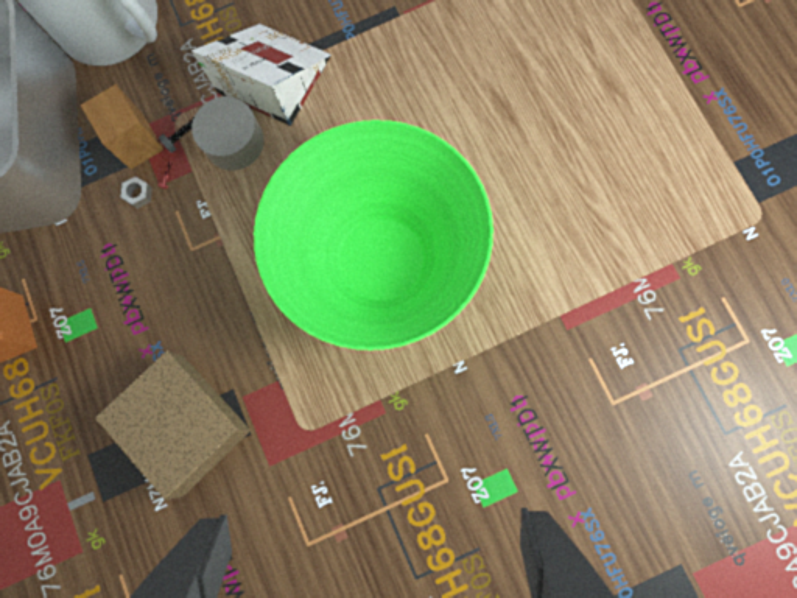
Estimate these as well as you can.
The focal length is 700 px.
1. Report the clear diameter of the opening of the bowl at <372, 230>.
149 mm
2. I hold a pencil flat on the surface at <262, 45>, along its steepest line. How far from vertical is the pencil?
48°
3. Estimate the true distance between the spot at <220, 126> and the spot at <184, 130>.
39 mm
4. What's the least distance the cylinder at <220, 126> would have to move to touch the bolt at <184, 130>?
5 mm
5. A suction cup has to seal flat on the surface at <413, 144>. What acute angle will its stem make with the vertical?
58°
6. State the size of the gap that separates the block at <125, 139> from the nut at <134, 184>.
13 mm
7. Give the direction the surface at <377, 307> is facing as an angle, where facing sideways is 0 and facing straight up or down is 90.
35°
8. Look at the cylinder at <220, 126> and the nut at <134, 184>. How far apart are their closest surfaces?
49 mm
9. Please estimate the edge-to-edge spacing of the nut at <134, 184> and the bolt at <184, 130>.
30 mm
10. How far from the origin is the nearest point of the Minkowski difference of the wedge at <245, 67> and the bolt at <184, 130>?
28 mm
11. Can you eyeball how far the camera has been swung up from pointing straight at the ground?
13°
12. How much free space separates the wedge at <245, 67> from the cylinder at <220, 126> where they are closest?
7 mm
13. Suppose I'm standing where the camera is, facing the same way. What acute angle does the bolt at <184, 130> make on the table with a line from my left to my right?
41°
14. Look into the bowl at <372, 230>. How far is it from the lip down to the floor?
67 mm
